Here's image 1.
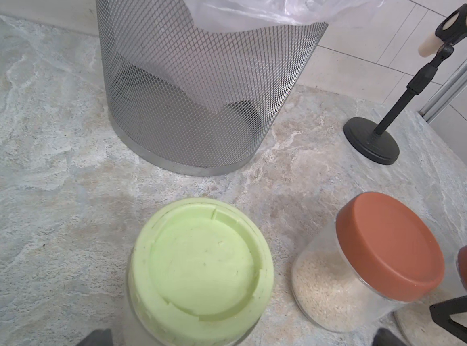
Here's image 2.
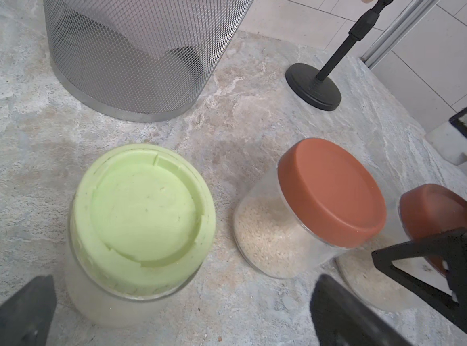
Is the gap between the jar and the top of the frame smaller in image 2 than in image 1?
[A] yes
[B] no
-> [A]
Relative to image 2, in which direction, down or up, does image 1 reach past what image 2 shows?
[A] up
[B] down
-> [A]
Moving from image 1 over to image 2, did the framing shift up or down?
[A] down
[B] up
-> [A]
